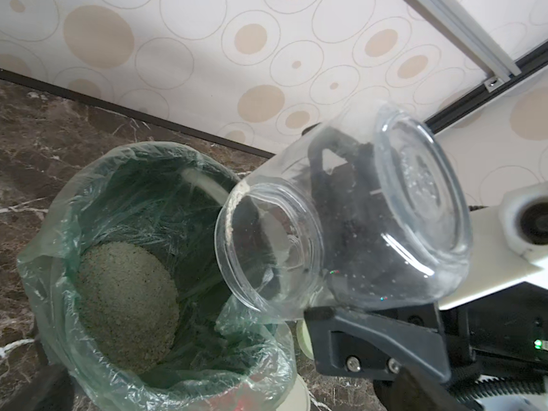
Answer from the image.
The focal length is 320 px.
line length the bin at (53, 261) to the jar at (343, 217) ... 18 centimetres
